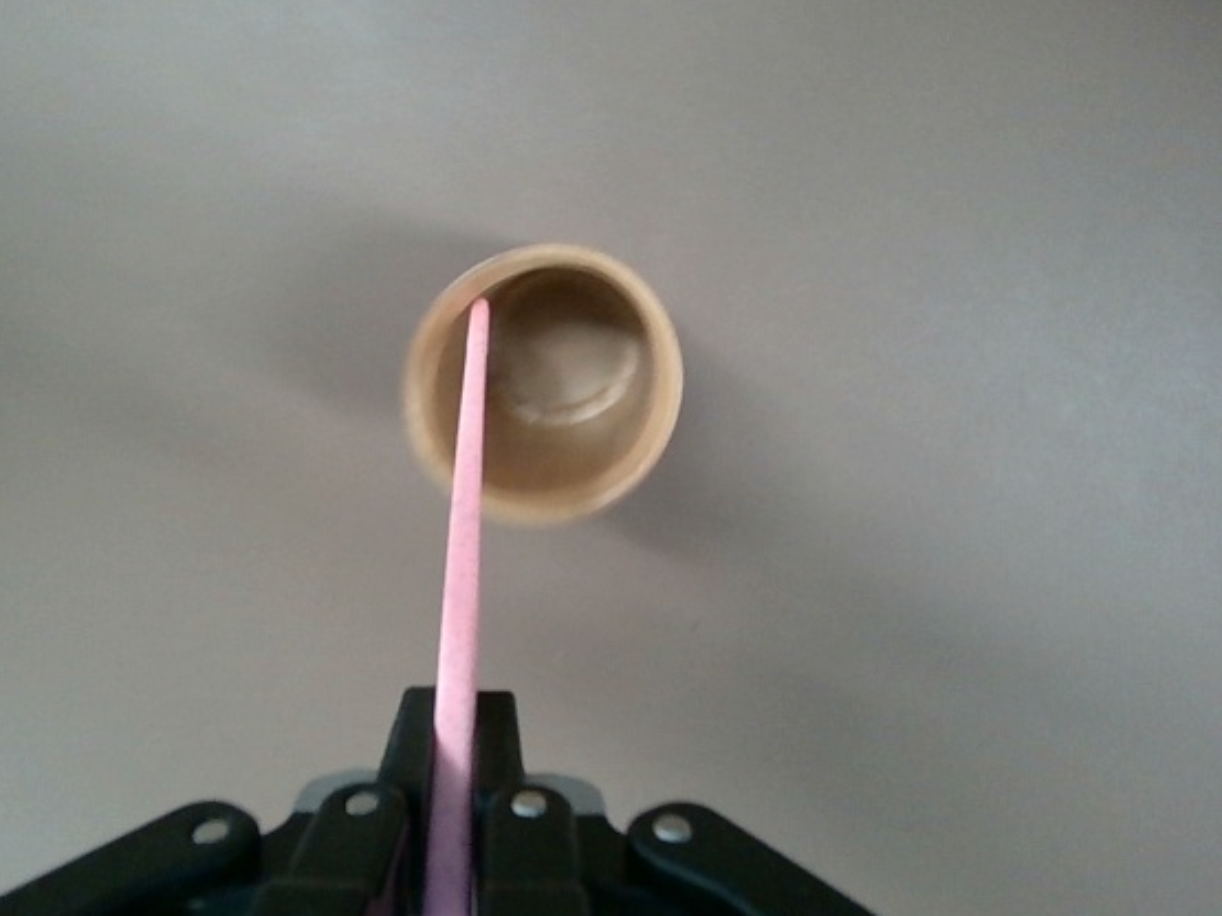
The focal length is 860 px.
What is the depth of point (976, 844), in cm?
41.3
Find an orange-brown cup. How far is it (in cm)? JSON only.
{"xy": [584, 353], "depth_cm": 36.1}
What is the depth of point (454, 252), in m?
0.38
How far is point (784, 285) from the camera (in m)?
0.37
